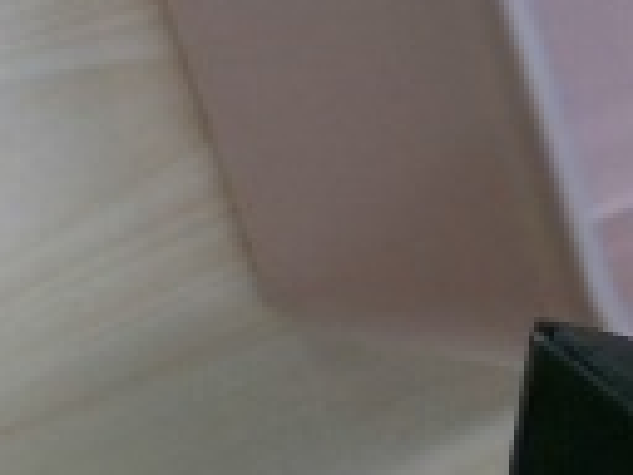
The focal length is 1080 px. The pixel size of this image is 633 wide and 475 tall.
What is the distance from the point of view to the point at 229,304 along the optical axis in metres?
0.251

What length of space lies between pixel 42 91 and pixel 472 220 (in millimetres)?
113

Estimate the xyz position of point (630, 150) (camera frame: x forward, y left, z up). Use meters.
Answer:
(0.293, -0.074, 0.020)

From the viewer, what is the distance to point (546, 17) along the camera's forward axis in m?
0.285

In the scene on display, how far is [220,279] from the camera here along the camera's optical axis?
0.250 meters

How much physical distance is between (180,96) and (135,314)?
1.98 inches

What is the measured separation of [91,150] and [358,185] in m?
0.074

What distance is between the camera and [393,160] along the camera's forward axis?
7.00 inches

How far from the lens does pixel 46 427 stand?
9.16 inches

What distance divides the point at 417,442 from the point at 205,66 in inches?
4.09

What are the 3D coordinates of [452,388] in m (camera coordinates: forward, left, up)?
(0.272, -0.031, -0.037)

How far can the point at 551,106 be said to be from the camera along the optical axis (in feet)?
0.453

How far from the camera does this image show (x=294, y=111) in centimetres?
20.3

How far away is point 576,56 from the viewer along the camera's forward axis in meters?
0.288

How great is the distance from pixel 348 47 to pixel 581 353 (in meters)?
0.090

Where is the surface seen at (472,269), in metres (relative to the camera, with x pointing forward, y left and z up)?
(0.169, -0.022, -0.005)

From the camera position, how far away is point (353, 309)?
212mm
